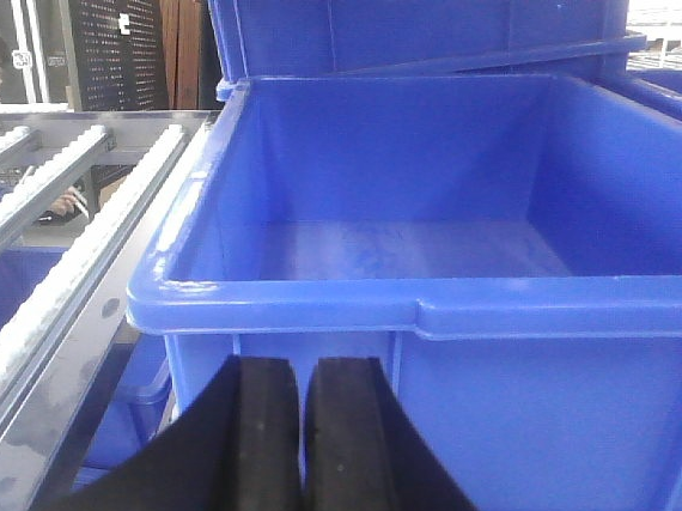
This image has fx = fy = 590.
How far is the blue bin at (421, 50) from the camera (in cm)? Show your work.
Real size ≈ 44.8 cm
Edges: (219, 50), (633, 50)
Size in pixels = 633 − 219 = 414 px
Depth = focal length × real size / size in pixels = 590 × 44.8 / 414 = 63.8 cm
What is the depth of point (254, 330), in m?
0.25
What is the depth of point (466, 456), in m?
0.29
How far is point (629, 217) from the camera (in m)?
0.48
